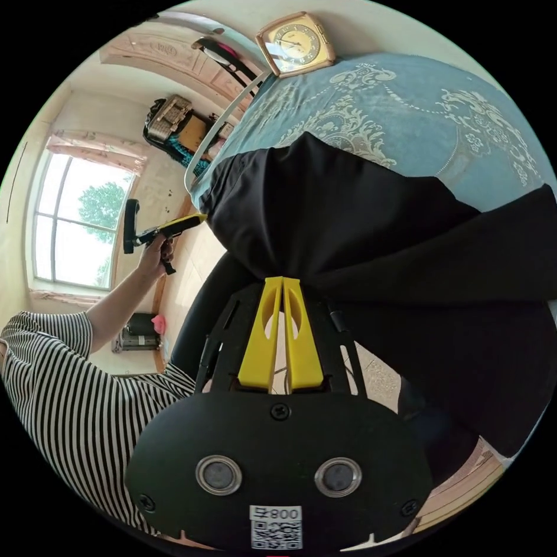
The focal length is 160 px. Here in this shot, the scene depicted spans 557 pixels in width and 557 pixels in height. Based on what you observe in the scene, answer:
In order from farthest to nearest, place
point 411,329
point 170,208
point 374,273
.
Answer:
point 170,208 → point 374,273 → point 411,329

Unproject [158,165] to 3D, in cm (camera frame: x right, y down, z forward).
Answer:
(-190.8, -181.5, 186.1)

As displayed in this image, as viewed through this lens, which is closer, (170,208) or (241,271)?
(241,271)

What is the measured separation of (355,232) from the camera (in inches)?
8.70

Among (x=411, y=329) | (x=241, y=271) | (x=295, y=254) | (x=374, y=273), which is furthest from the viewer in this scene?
(x=241, y=271)

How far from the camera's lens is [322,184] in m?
0.264

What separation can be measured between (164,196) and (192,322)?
2.977m

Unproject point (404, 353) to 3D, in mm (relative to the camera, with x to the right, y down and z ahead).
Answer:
(155, 91, 155)

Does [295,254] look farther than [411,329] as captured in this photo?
Yes

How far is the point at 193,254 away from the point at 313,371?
2363 millimetres

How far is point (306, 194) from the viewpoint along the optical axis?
0.922 ft

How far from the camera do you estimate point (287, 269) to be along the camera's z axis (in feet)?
0.941

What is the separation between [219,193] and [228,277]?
11.55 inches

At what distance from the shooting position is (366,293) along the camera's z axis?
0.200 m

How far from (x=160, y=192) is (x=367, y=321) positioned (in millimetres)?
3224

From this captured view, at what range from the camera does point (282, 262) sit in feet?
0.969

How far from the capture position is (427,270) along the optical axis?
0.505ft

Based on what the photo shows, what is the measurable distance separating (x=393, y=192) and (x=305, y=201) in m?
0.151

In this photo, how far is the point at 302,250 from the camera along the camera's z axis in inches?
10.77

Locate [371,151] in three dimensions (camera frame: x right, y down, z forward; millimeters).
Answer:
(171, -237, 224)

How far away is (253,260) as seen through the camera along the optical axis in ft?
1.102

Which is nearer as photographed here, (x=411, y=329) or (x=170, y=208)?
(x=411, y=329)

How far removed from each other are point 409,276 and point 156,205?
327.5 cm
